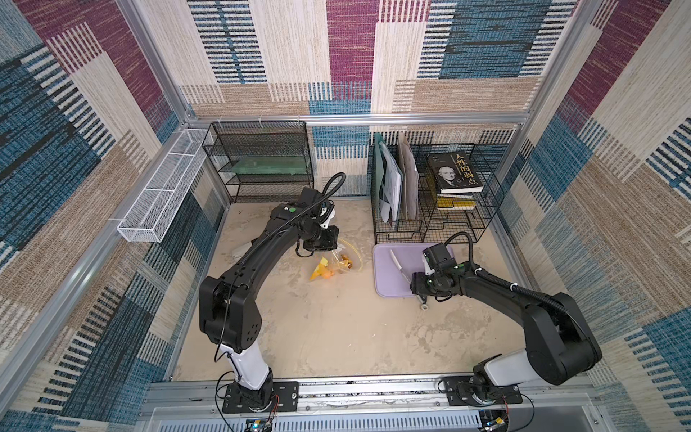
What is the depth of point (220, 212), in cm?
121.8
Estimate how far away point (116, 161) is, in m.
0.67
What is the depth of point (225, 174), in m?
1.16
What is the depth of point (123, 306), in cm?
69.2
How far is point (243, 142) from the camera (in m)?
1.04
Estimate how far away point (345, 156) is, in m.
1.11
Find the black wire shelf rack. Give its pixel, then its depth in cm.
(254, 158), 108.4 cm
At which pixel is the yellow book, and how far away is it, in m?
(451, 201), 0.922 m
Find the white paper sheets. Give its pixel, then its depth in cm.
(394, 182), 90.3 cm
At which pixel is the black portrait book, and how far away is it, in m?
(452, 173), 0.996 m
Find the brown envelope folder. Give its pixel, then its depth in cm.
(409, 153), 94.2 cm
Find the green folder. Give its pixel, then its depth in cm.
(378, 146), 100.7 cm
